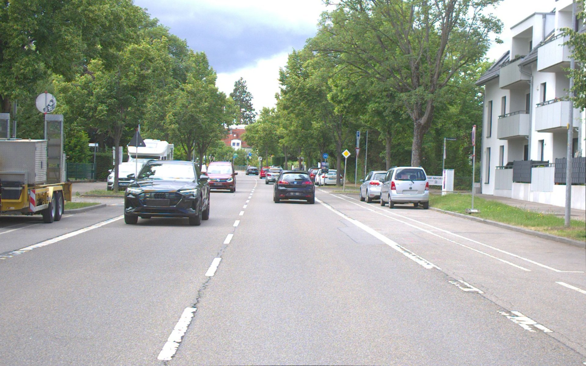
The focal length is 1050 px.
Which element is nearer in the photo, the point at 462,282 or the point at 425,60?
the point at 462,282

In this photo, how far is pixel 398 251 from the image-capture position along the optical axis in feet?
65.0

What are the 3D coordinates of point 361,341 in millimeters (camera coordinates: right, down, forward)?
(628, 1443, 9372)

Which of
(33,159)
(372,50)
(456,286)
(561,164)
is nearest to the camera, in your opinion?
(456,286)

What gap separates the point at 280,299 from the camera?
12.2 metres

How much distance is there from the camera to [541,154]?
2091 inches

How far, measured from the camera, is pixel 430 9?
50.1 metres

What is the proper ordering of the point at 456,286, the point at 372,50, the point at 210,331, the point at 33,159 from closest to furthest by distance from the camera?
1. the point at 210,331
2. the point at 456,286
3. the point at 33,159
4. the point at 372,50

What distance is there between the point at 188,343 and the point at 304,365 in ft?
4.68

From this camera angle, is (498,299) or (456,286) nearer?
(498,299)

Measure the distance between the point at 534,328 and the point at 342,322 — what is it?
1.93 meters

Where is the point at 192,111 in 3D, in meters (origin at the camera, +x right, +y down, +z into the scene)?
(-6.83, -4.64, 72.21)

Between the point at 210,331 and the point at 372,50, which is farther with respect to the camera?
the point at 372,50

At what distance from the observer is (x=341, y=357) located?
8601mm

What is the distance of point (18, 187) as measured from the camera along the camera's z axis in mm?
23803

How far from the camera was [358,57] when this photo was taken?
2093 inches

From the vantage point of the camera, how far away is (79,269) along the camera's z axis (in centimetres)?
1507

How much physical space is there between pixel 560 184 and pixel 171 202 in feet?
80.1

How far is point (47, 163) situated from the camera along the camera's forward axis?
2443 centimetres

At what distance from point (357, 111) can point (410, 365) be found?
2290 inches

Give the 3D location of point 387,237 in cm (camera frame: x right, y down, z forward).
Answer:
(218, 131, 2366)

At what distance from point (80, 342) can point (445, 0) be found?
4547 centimetres

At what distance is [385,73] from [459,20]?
4627 mm
